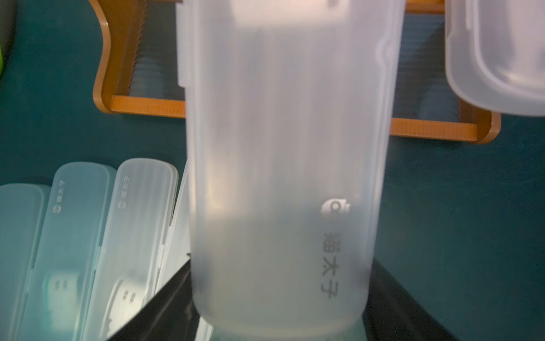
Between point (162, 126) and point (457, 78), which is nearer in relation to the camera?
point (457, 78)

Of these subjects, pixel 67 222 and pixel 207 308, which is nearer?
pixel 207 308

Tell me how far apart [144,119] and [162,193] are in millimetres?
107

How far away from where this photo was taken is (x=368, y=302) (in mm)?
88

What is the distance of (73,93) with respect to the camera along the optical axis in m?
0.28

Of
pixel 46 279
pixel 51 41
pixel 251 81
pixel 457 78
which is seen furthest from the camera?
pixel 51 41

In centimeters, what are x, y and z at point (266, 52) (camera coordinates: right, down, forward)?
(-0.2, -3.7, 6.6)

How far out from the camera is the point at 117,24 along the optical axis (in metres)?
0.25

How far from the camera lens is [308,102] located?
6.9 cm

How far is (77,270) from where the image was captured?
232mm

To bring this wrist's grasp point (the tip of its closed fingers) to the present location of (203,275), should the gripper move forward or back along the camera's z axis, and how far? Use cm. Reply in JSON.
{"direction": "back", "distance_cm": 1.7}

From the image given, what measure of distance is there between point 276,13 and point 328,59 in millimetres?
23

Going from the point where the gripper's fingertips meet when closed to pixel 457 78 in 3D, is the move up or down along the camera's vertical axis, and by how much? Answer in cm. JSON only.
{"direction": "up", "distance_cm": 9.5}

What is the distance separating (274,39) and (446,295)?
33.1cm

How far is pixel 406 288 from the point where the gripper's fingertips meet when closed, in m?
0.23

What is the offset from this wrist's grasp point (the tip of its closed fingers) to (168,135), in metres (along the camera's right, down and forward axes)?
(-0.150, -0.090, 0.176)

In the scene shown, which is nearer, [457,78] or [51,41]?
[457,78]

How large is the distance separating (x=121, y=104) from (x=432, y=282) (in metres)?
0.45

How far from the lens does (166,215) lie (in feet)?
0.79

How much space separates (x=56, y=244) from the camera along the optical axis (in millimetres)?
236

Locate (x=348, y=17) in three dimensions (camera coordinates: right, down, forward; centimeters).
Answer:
(2.7, -4.8, 6.6)

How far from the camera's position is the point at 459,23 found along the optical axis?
101 mm

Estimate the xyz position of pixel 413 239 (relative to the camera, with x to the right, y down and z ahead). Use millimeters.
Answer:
(182, 88, 244)

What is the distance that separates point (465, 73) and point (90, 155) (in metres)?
0.40

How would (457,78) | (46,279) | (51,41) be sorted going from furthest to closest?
1. (51,41)
2. (46,279)
3. (457,78)

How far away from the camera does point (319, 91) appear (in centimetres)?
6.9
